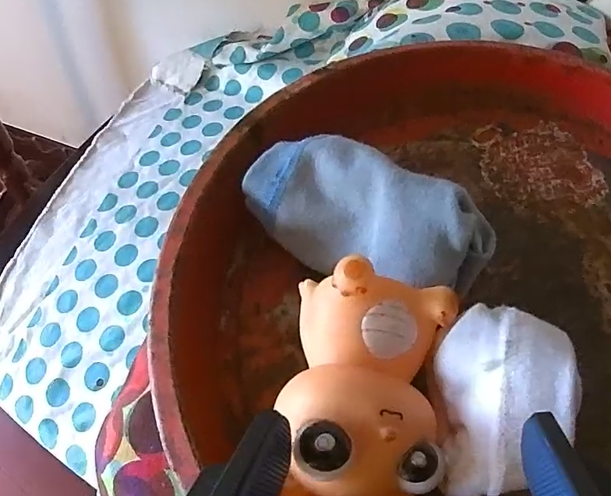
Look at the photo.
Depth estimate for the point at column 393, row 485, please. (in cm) around 12.1 cm
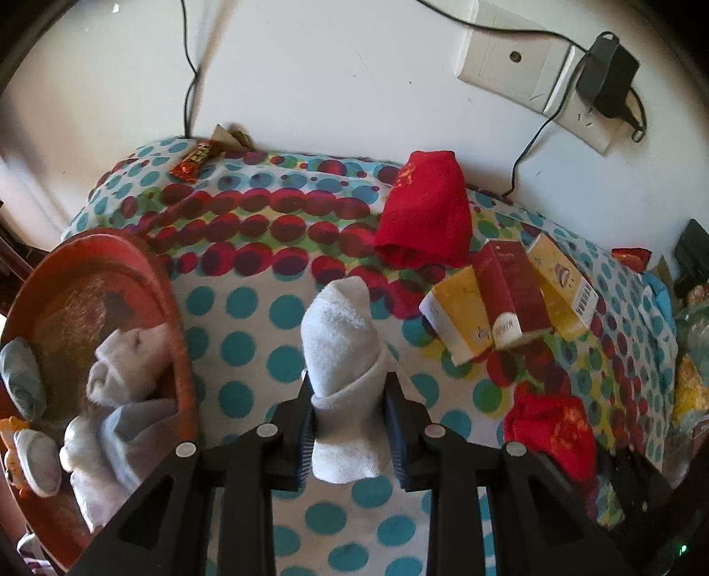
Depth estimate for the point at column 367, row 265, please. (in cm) around 20.1 cm
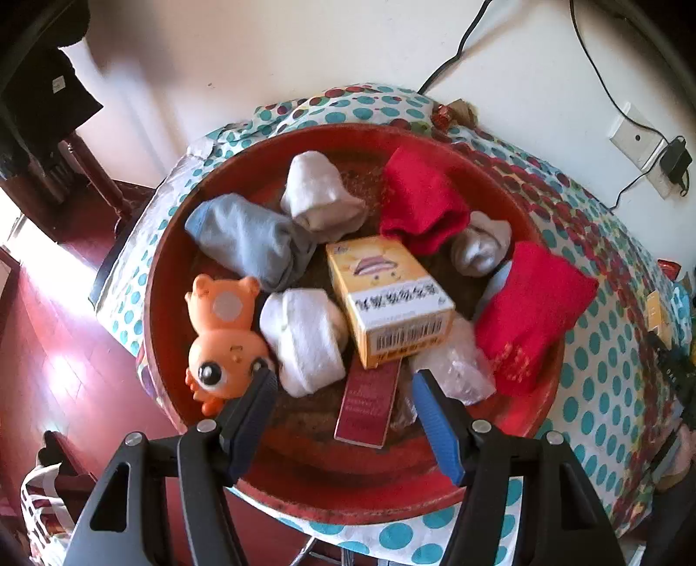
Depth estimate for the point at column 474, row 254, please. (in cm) around 17.7 cm
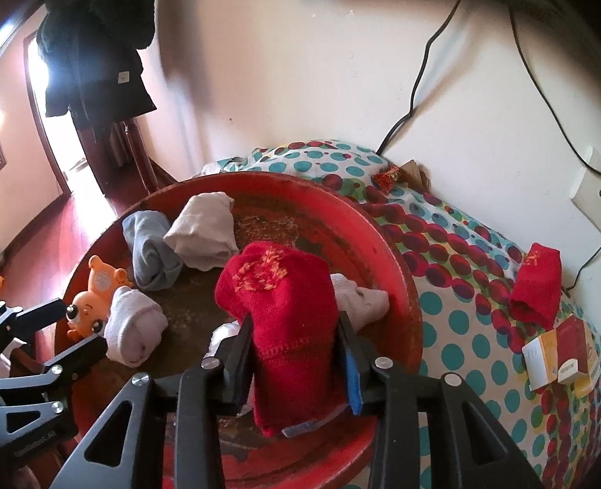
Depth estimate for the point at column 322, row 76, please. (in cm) around 33.4 cm
